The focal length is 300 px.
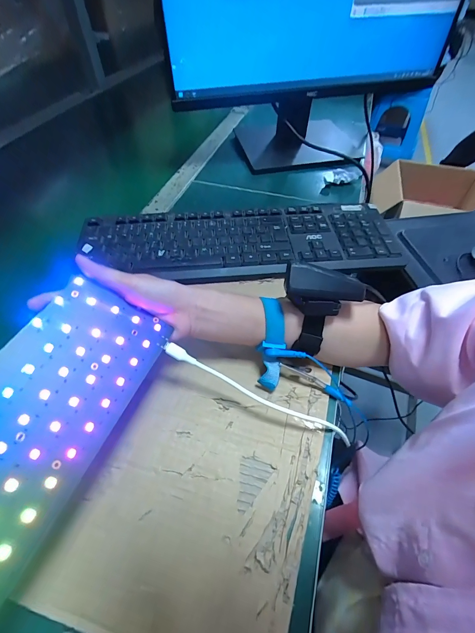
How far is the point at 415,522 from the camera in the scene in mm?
234

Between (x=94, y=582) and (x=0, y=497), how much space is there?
91 mm

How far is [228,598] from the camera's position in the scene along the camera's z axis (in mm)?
209

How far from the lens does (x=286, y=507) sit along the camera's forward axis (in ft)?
0.79

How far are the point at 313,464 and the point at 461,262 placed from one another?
53.5 cm

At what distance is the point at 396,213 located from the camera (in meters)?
1.27

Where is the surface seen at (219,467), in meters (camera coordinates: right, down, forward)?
(-0.015, 0.130, 0.259)

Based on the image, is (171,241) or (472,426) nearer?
(472,426)

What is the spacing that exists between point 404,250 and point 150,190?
0.93m

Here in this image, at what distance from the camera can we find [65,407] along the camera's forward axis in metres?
0.22

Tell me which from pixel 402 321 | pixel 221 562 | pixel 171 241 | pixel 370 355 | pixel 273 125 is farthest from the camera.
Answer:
pixel 273 125

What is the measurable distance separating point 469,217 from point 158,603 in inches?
32.55

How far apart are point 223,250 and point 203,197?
176mm

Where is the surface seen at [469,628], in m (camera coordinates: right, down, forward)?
(0.127, 0.171, 0.165)

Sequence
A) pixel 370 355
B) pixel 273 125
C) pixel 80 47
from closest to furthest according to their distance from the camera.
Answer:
pixel 370 355 → pixel 273 125 → pixel 80 47

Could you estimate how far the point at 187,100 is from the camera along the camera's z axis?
0.49 m

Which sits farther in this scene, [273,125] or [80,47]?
[80,47]

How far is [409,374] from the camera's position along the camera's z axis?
264 mm

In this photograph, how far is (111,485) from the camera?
24.9 cm

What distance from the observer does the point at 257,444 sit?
27.2 cm

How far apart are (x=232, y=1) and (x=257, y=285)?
49.6 cm

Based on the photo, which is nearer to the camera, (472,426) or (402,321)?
(472,426)

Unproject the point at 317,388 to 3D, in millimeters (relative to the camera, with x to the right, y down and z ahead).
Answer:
(81, 73, 306)
